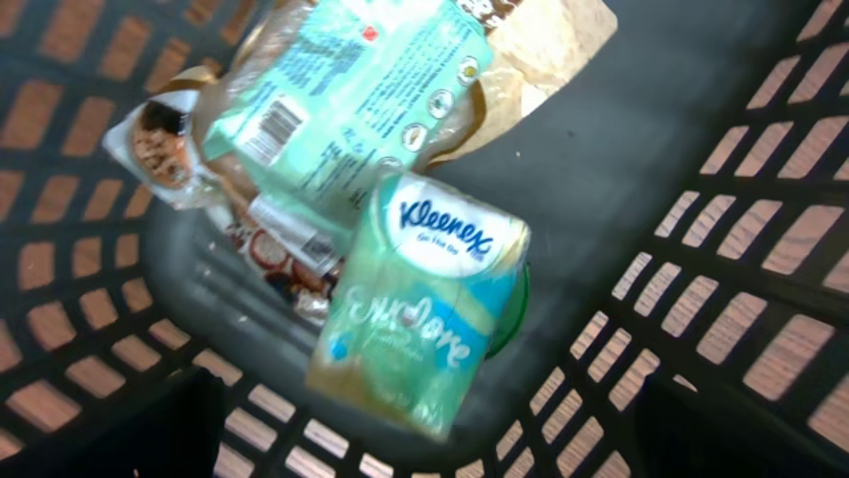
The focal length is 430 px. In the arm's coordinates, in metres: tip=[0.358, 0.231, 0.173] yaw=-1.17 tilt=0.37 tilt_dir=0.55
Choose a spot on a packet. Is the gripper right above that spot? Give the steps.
Packet: pixel (434, 260)
Going straight down, the gripper lands at: (429, 340)
Error right in the picture ~ 0.002 m
Error up in the picture ~ 0.024 m
Picture right, in the arm's axes = (cos(yaw), sin(yaw)) = (cos(-1.17), sin(-1.17)) = (0.390, -0.921)
Picture up, in the arm's axes = (-sin(yaw), cos(yaw)) = (0.921, 0.390)
Move = error right * picture right + error up * picture up = 0.002 * (0.390, -0.921) + 0.024 * (0.921, 0.390) = (0.023, 0.008) m
Target = tip + move = (0.358, 0.231) + (0.023, 0.008) = (0.381, 0.239) m
Distance to move = sqrt(0.023**2 + 0.008**2) = 0.024 m
Lined up (within 0.02 m)? 0.024 >= 0.02, so no
